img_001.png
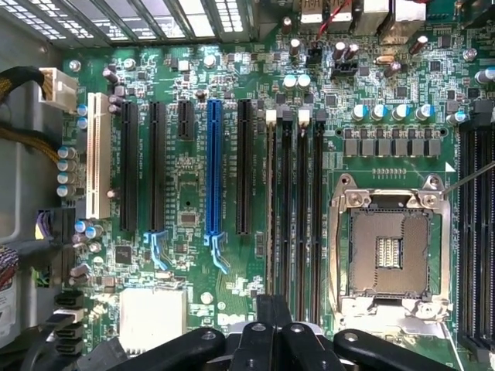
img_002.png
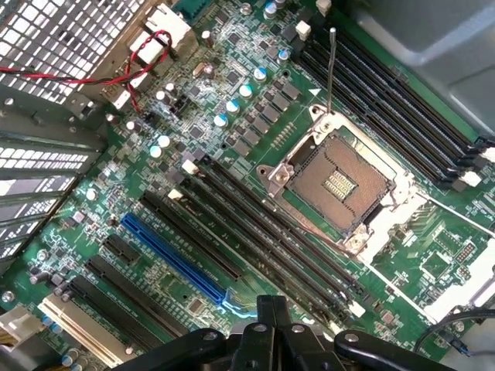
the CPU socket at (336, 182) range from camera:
0.216 m
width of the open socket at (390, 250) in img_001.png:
0.077 m
